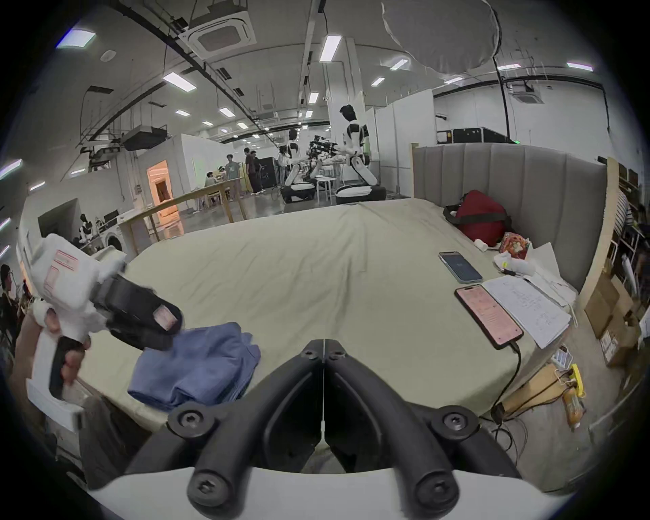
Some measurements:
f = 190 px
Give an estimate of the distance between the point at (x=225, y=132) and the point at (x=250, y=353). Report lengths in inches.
355.4 inches.
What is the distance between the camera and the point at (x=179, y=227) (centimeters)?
434.5 centimeters.
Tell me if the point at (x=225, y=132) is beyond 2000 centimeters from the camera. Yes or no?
No.
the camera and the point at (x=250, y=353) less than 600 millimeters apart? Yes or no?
Yes.
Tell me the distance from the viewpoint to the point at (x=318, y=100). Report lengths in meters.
5.796 meters.
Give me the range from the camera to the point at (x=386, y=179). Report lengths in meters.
3.555 meters.
